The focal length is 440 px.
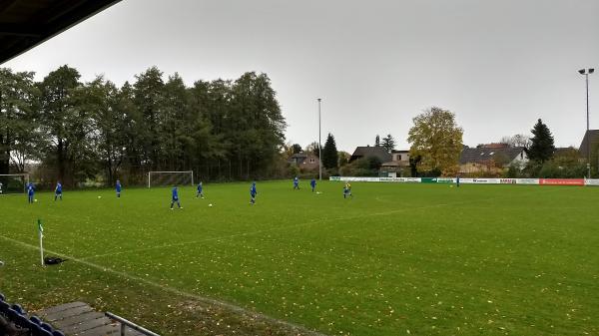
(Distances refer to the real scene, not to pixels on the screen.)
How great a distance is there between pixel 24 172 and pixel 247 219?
43.5m

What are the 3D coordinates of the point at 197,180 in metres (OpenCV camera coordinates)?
(-16.68, 2.12, 71.50)

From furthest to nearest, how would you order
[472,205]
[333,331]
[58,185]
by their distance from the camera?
1. [58,185]
2. [472,205]
3. [333,331]

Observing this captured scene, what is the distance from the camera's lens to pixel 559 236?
16844mm

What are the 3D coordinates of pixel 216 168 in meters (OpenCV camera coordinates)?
(-14.44, 0.17, 75.94)

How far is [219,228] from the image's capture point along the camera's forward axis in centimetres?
1906

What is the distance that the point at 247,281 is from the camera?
34.7 ft

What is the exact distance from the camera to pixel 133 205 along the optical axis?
3042cm

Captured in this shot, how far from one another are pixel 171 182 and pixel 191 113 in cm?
1294

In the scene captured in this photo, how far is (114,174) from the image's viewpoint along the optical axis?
206ft

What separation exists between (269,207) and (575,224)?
54.9 feet

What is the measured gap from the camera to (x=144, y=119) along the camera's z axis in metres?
64.8

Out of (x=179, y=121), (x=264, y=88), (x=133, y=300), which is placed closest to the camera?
(x=133, y=300)

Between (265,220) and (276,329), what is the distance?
46.4 ft

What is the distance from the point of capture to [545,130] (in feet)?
250

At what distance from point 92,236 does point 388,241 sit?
1143cm

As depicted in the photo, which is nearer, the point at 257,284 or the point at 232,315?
the point at 232,315

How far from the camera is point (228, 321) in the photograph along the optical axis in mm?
8031

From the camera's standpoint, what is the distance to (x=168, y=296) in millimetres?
9523

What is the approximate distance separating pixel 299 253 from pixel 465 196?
90.4 ft

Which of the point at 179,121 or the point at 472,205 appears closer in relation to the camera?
the point at 472,205

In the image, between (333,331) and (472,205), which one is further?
(472,205)

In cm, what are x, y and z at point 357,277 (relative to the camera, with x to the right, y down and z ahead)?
(144, 271, 1083)
